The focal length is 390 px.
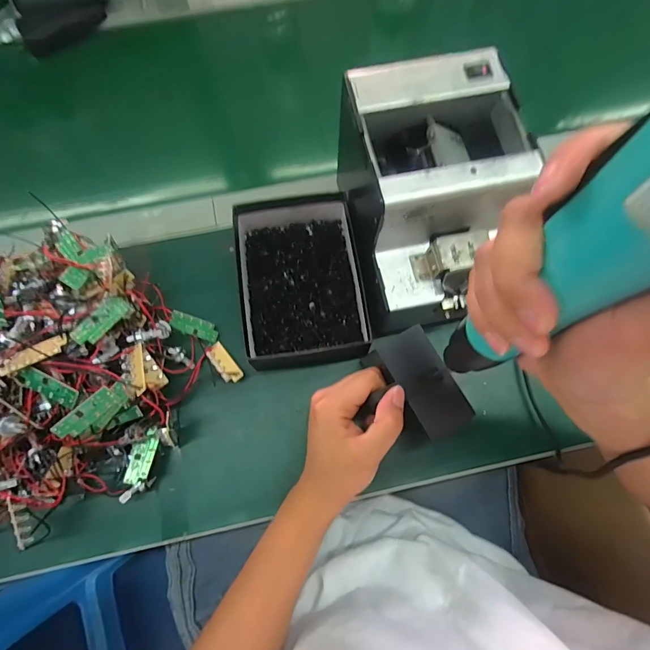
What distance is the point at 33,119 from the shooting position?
0.65 m

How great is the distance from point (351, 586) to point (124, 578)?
784mm

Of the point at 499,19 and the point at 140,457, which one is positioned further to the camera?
the point at 499,19

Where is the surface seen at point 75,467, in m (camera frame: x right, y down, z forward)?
(-0.215, 0.123, 0.336)

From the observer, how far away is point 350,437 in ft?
0.92

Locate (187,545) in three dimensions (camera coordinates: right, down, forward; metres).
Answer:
(-0.176, 0.281, 0.498)

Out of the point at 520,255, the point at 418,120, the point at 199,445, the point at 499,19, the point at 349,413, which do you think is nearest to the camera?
the point at 520,255

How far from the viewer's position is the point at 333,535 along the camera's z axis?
45.8cm

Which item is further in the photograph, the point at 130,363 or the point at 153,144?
the point at 153,144

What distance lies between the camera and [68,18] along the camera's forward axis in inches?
20.44

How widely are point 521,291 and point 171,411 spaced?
1.063 ft

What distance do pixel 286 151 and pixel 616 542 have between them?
3.070 feet

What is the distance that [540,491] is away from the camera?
19.59 inches

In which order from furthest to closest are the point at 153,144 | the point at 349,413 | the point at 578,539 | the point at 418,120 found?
the point at 153,144
the point at 578,539
the point at 418,120
the point at 349,413

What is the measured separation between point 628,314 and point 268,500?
31.7 centimetres

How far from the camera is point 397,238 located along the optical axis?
33.3cm

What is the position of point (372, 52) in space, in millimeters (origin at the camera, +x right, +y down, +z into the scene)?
(84, -482, 692)

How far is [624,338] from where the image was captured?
5.61 inches

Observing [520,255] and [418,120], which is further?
[418,120]

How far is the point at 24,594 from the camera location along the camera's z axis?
26.70 inches

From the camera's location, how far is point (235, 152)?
35.26 inches

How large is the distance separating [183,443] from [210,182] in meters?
0.72

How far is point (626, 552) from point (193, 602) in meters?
0.50
